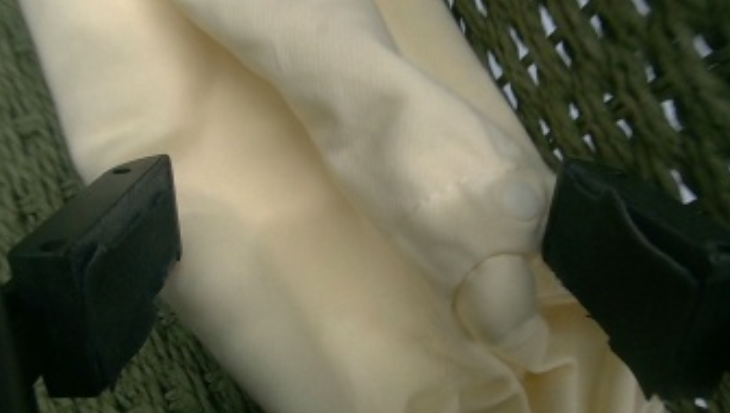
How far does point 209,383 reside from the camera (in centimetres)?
13.7

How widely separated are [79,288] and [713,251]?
87 mm

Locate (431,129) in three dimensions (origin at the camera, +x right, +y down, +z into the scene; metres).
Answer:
(0.013, -0.015, 0.095)

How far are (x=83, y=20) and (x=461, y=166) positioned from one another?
3.88 inches

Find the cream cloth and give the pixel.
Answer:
(348, 181)

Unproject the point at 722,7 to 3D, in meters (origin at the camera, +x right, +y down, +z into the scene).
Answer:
(0.058, -0.033, 0.081)

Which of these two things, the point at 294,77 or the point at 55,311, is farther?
the point at 294,77

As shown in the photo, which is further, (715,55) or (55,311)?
(715,55)

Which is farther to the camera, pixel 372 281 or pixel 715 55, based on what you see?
pixel 372 281

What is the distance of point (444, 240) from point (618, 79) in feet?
0.17

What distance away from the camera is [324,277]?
0.12m

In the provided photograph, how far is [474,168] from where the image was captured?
0.10 meters

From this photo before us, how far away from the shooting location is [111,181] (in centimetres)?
8.3

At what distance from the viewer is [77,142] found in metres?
0.11

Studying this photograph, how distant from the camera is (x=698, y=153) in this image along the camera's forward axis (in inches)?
3.71

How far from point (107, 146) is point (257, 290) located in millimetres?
51

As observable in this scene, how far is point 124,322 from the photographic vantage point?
2.96 inches

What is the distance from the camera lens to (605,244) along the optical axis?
0.273 feet
